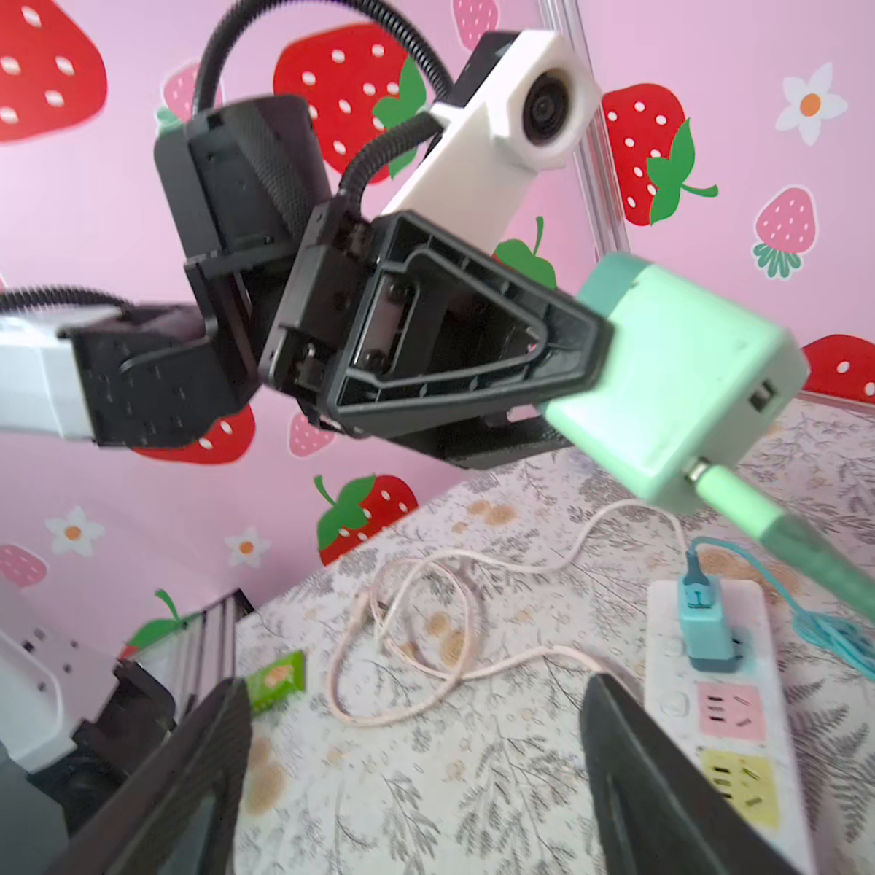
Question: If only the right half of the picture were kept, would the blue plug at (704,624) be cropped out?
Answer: No.

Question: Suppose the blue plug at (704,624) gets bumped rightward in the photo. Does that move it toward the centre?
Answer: No.

